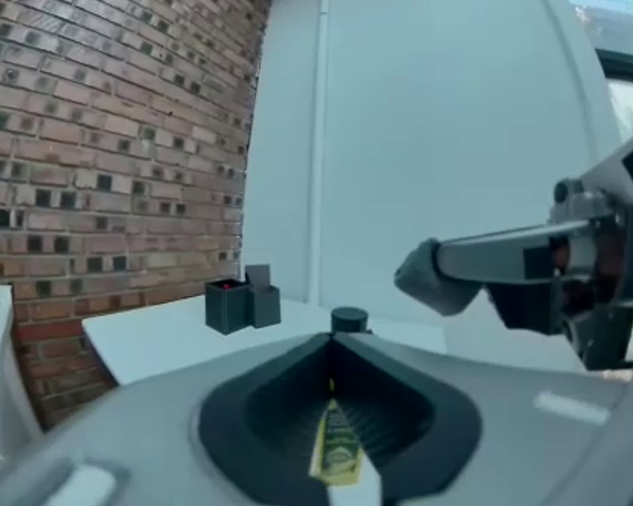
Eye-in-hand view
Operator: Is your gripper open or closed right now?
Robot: My gripper looks closed, with its dark fingers meeting at the far end.
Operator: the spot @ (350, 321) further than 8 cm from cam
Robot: Yes.
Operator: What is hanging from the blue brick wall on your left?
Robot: The brick wall is reddish-brown, not blue, and nothing is hanging from it.
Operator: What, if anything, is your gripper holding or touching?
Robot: An item with a yellow-green label
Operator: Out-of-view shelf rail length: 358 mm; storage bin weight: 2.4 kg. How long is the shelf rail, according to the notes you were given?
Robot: 358 mm
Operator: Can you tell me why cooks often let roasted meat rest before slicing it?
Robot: Resting helps the meat keep more of its juices when it is cut.
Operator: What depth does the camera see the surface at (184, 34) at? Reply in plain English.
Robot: The surface at (184, 34) is at a depth of 54.5 cm.
